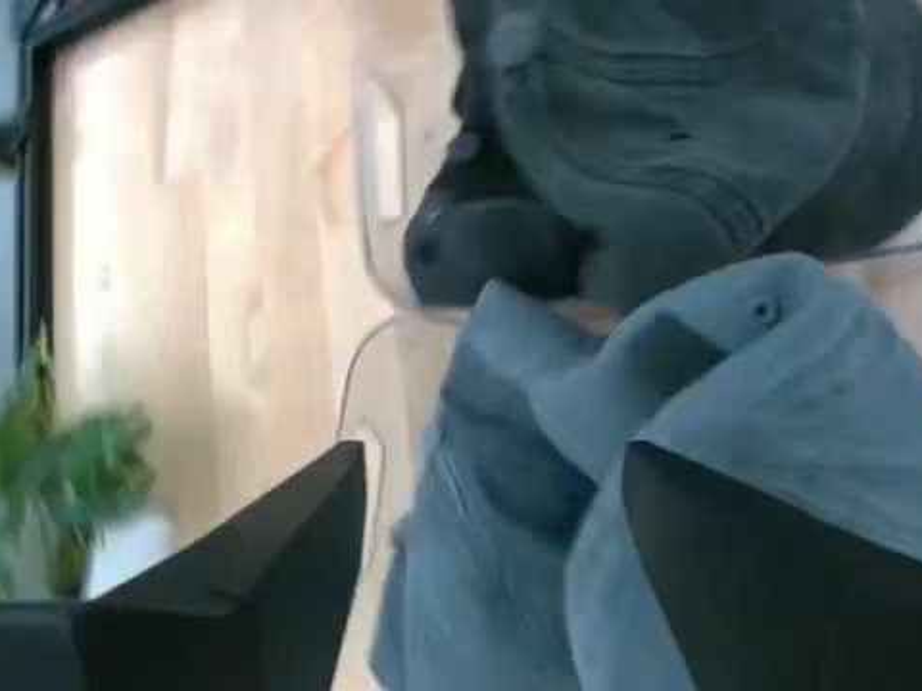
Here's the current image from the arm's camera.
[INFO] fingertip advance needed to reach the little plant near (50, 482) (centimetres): 20.6
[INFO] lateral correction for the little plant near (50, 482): left
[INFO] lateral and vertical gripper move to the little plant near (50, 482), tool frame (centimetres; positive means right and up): [-22.6, -13.4]
